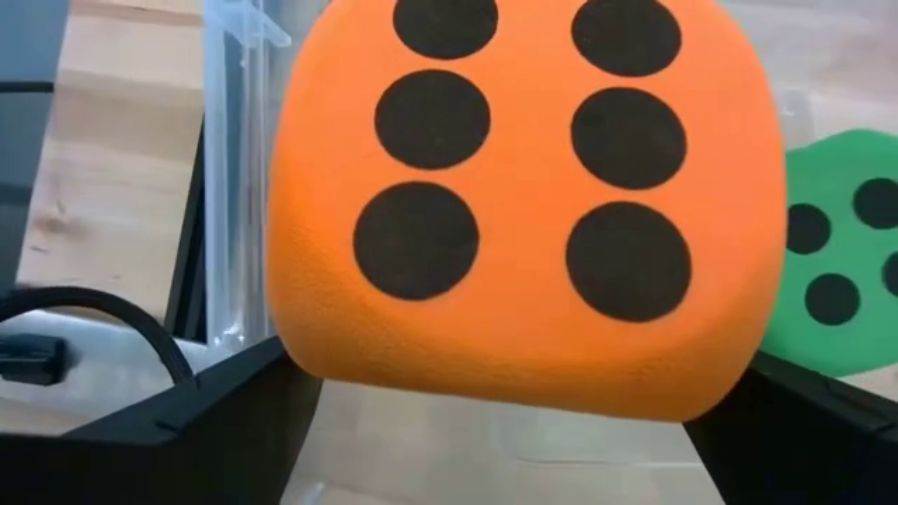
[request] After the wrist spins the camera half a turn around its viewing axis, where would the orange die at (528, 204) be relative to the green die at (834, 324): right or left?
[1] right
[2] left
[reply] 1
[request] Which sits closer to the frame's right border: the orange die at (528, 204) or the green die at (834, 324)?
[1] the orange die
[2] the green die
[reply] 2
